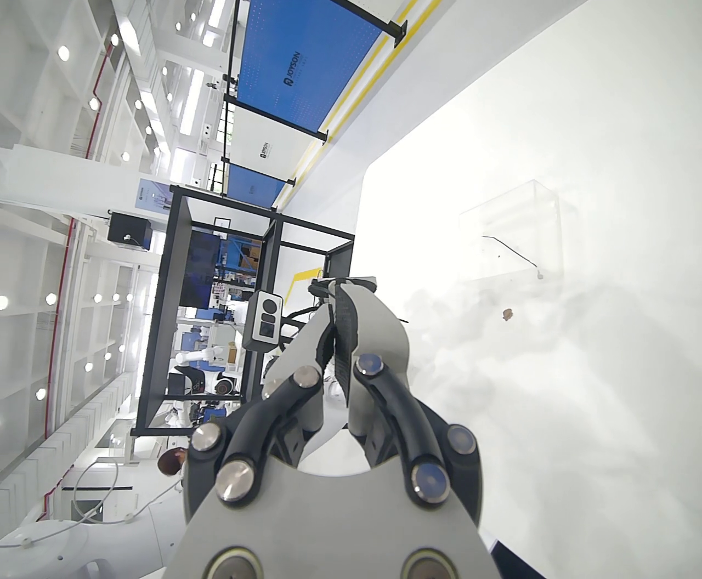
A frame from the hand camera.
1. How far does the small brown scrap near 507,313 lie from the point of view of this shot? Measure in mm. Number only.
305
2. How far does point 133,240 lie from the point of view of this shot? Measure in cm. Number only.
227.5
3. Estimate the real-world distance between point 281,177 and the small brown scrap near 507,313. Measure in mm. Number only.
3970
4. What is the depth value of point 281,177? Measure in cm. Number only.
377.9
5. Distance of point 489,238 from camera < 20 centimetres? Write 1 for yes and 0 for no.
0
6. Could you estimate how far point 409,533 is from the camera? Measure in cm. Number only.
5.1
